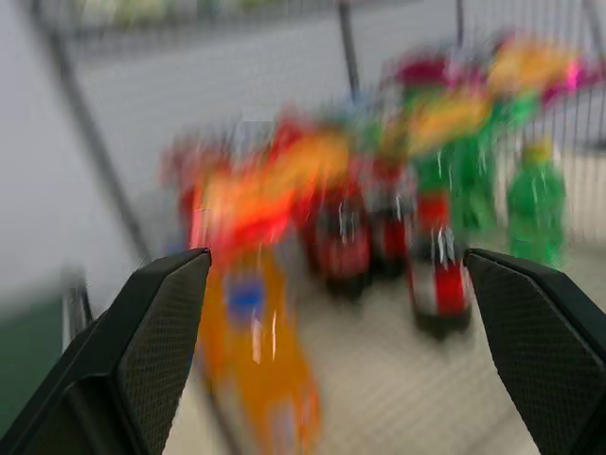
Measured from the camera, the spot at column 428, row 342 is 39.1 centimetres away.
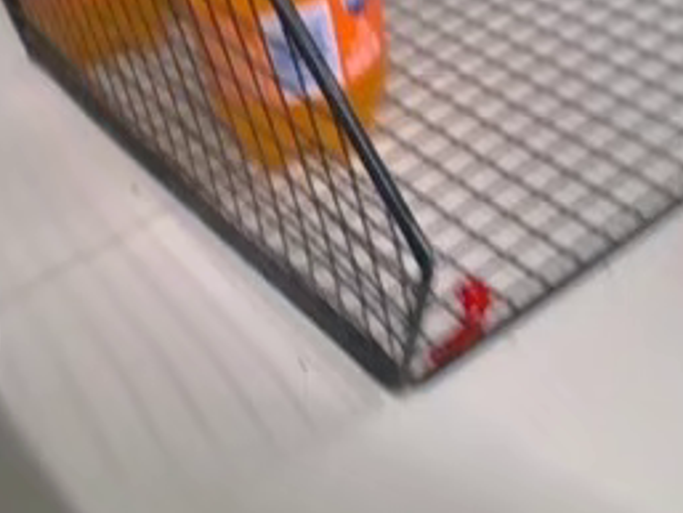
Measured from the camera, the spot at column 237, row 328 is 31.3 centimetres away.
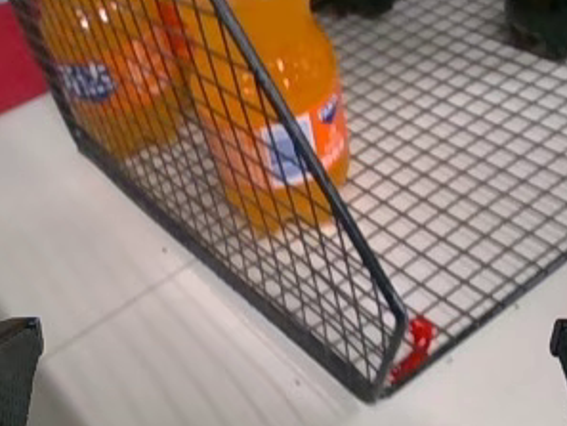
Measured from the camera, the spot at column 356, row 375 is 28.4 centimetres away.
